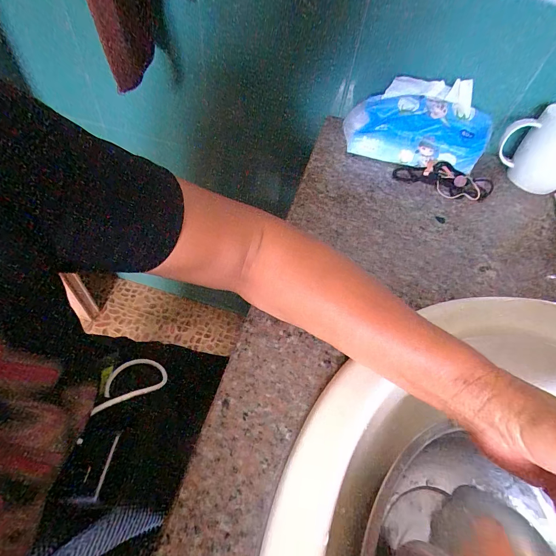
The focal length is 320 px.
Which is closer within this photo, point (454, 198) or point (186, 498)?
point (186, 498)

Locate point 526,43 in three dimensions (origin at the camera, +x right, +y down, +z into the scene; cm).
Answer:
(32.6, -30.9, 42.0)

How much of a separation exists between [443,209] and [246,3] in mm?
338

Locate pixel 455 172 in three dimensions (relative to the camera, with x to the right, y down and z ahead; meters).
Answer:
(0.256, -0.152, 0.461)

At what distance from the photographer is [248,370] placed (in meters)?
0.28

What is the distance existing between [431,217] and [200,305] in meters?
0.94

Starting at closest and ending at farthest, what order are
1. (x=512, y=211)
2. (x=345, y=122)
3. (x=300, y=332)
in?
(x=300, y=332), (x=512, y=211), (x=345, y=122)

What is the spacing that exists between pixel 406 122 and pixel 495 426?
403mm

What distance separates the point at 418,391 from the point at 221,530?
0.539 ft

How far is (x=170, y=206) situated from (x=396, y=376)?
0.677 ft

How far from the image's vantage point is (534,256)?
1.292 ft

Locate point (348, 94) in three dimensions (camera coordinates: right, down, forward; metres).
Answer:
(0.121, -0.315, 0.550)

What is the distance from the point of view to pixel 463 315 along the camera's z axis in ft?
1.05

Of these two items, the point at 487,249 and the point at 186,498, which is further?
the point at 487,249

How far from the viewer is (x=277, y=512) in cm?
22.0

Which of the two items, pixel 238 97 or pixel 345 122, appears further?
pixel 345 122

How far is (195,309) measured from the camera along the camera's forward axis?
3.892ft

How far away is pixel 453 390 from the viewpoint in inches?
8.37

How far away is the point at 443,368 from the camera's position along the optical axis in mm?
216

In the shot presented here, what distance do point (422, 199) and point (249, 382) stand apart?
1.128ft

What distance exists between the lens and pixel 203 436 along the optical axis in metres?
0.24

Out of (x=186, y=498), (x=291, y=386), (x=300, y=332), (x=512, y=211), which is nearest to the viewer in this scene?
(x=186, y=498)

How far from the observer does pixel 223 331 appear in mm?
1146
